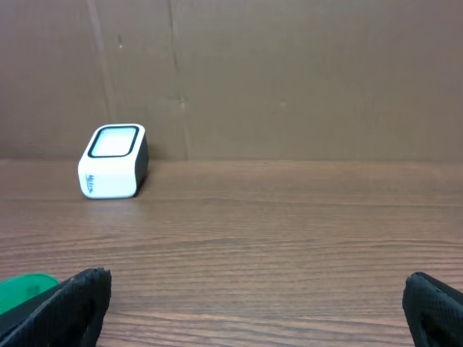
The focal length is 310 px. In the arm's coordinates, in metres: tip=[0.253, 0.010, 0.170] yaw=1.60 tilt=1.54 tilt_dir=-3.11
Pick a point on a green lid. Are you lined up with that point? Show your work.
Green lid: pixel (19, 288)
Spot straight below the gripper: below the picture
Offset right in the picture ≈ -0.175 m
Offset up in the picture ≈ 0.095 m
Picture right, in the arm's axes = (cos(yaw), sin(yaw)) = (cos(1.60), sin(1.60)) = (-0.029, 1.000)
Picture up, in the arm's axes = (-sin(yaw), cos(yaw)) = (-1.000, -0.029)
Move = offset right * picture right + offset up * picture up = -0.175 * (-0.029, 1.000) + 0.095 * (-1.000, -0.029) = (-0.090, -0.178) m
Goal = tip + move = (0.253, 0.010) + (-0.090, -0.178) = (0.163, -0.168) m
Length of the move = sqrt((-0.090)^2 + (-0.178)^2) = 0.199 m
Lined up (within 0.02 m)? 0.199 >= 0.02, so no
